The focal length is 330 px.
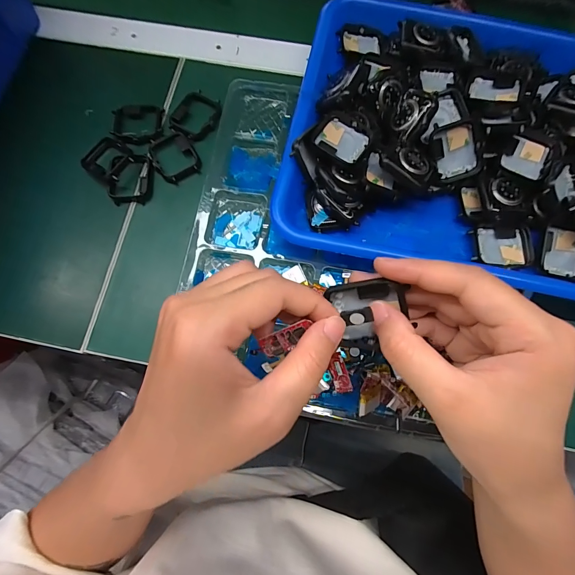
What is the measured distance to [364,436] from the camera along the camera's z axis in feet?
1.436

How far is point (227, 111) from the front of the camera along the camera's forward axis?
0.305 meters

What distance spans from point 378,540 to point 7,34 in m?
0.562

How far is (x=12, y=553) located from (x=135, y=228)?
23.9cm

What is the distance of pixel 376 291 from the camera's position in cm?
17.4

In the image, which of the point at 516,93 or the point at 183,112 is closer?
the point at 516,93

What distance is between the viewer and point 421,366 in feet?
0.498

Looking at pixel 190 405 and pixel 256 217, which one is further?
pixel 256 217

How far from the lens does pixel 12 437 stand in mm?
624

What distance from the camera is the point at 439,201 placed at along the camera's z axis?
27.1 cm

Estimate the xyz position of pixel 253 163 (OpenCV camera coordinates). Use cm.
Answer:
(-3.1, -11.1, 30.0)

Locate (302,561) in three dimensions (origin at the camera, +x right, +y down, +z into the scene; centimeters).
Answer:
(1.1, 20.3, 24.7)

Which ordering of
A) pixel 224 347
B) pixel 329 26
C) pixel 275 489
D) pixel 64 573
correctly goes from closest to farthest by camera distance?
pixel 224 347, pixel 64 573, pixel 329 26, pixel 275 489

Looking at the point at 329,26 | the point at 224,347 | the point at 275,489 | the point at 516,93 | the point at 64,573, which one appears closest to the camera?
the point at 224,347

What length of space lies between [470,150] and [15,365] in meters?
0.833

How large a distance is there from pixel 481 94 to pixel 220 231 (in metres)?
0.241

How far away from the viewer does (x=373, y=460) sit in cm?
39.7

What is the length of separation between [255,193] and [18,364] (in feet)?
2.204

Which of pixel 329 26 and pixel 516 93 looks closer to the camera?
pixel 516 93

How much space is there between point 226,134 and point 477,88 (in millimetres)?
214

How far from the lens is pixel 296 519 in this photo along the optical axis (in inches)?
11.44

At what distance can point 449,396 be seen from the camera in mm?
147

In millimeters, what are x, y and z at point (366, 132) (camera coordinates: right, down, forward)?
(61, -119, 257)
